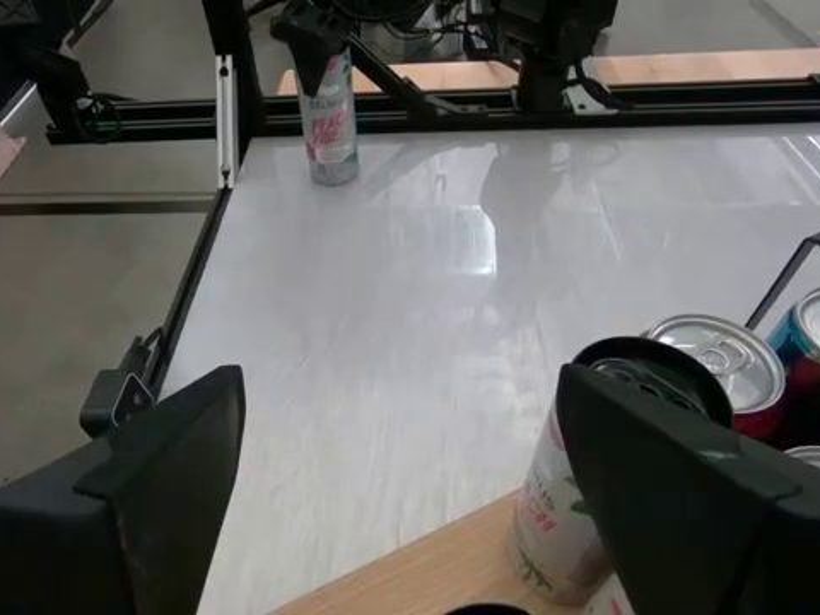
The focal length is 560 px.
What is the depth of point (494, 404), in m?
0.429
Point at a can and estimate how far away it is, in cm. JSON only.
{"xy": [725, 347], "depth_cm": 24.9}
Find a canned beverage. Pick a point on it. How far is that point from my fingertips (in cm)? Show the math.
Where the fingertips would meet: at (401, 403), depth ~ 10.9 cm
Canned beverage: at (327, 110), depth ~ 57.4 cm
Forward = object depth - fingertip depth = 57.4 - 10.9 = 46.5 cm
Right of the fingertips ~ -3.1 cm
Down from the fingertips ~ -22.1 cm
Total distance = sqrt(forward**2 + right**2 + down**2) = sqrt(46.5**2 + (-3.1)**2 + (-22.1)**2) = 51.6 cm
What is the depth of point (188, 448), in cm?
7.5
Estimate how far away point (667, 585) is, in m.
0.080
